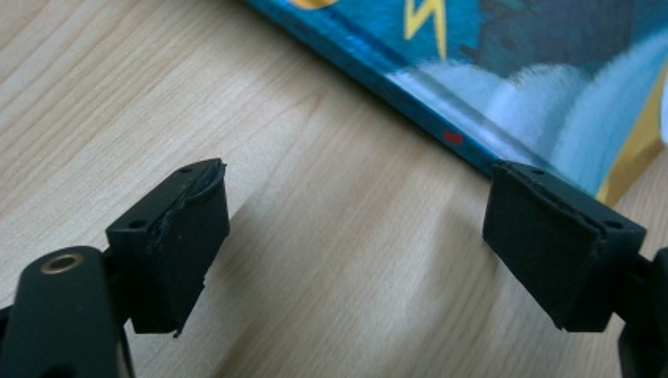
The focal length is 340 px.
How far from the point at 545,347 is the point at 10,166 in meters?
0.17

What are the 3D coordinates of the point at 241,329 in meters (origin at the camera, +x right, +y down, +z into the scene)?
(-0.024, 0.037, 0.090)

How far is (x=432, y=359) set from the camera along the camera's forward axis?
8.9 centimetres

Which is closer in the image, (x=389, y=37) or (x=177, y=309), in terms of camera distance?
(x=177, y=309)

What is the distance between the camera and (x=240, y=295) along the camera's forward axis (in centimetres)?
9.4

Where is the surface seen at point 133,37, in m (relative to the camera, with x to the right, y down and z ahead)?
(-0.077, -0.058, 0.129)

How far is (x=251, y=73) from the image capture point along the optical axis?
0.12 metres

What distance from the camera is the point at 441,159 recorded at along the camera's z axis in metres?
0.11

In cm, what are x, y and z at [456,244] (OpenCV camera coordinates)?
(3.6, 1.7, 10.2)

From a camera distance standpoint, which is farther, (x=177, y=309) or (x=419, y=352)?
(x=419, y=352)

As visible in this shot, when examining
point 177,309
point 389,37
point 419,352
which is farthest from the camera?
point 389,37

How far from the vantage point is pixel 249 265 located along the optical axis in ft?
0.32

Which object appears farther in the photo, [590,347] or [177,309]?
[590,347]

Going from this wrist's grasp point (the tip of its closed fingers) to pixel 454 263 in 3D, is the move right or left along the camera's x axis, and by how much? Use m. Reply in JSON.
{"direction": "right", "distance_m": 0.025}

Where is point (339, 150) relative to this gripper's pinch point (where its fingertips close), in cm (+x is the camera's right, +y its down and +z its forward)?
(-0.8, -1.5, 0.2)

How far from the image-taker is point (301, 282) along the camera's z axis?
0.314 ft

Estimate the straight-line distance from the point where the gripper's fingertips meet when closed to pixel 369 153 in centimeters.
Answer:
1.4

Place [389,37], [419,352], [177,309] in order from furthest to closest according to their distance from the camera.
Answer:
1. [389,37]
2. [419,352]
3. [177,309]

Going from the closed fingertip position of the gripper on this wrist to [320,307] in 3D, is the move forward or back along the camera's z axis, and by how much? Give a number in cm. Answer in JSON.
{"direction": "back", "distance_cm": 1.8}

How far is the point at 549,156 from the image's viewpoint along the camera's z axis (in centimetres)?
9.2

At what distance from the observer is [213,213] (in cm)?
8.1

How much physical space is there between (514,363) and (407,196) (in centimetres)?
5.3

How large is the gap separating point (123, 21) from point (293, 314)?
12.8 cm

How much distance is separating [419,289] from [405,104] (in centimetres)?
5.8

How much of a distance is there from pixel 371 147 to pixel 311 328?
0.194 ft

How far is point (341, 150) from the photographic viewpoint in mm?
113
